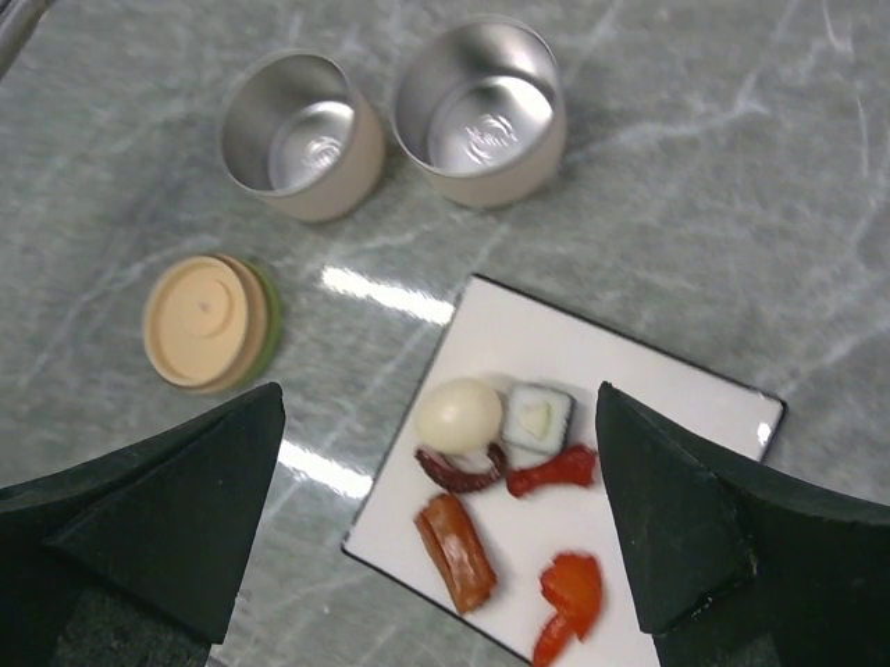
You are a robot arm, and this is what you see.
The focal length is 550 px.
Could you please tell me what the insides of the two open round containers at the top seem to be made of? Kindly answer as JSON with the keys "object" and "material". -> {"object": "two open round containers", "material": "shiny metal, possibly stainless steel"}
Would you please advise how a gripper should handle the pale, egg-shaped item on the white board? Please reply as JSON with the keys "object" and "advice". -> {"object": "pale egg-shaped item", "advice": "Grip it gently from opposite sides with light force, as it is rounded and could roll or be fragile, and avoid knocking the items next to it."}
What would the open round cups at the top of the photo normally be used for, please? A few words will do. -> Holding food or drink
Verify: width of the egg-like ball at pixel (459, 413) > 9 cm? -> No
